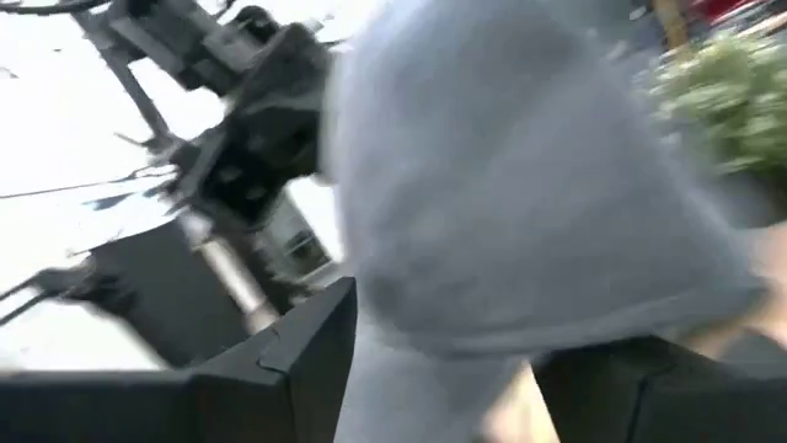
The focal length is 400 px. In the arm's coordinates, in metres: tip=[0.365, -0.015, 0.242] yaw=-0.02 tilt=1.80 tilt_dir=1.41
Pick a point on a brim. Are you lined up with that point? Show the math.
Brim: at (422, 395)
Spot straight below the gripper: (433, 291)
Offset right in the picture ≈ -0.020 m
Offset up in the picture ≈ 0.006 m, ignoring height (the point only appears below the landing spot because of the viewpoint)
Picture right, in the arm's axes = (cos(yaw), sin(yaw)) = (cos(-0.02), sin(-0.02)) = (1.000, -0.020)
Picture up, in the arm's axes = (-sin(yaw), cos(yaw)) = (0.020, 1.000)
Move = offset right · picture right + offset up · picture up = -0.020 · (1.000, -0.020) + 0.006 · (0.020, 1.000) = (-0.020, 0.006) m
Target = tip + move = (0.365, -0.015) + (-0.020, 0.006) = (0.345, -0.009) m
Distance to move = √((-0.020)² + 0.006²) = 0.021 m
Lined up (within 0.02 m)? 0.021 ≥ 0.02, so no
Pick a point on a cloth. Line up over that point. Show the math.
Cloth: at (539, 244)
Spot straight below the gripper: (433, 291)
Offset right in the picture ≈ 0.025 m
Offset up in the picture ≈ -0.028 m, ignoring height (the point only appears above the landing spot because of the viewpoint)
Picture right, in the arm's axes = (cos(yaw), sin(yaw)) = (cos(-0.02), sin(-0.02)) = (1.000, -0.020)
Picture up, in the arm's axes = (-sin(yaw), cos(yaw)) = (0.020, 1.000)
Move = offset right · picture right + offset up · picture up = 0.025 · (1.000, -0.020) + (-0.028) · (0.020, 1.000) = (0.024, -0.029) m
Target = tip + move = (0.365, -0.015) + (0.024, -0.029) = (0.389, -0.044) m
Distance to move = √(0.024² + (-0.029)²) = 0.038 m
Lined up already (within 0.02 m)? 0.038 ≥ 0.02, so no
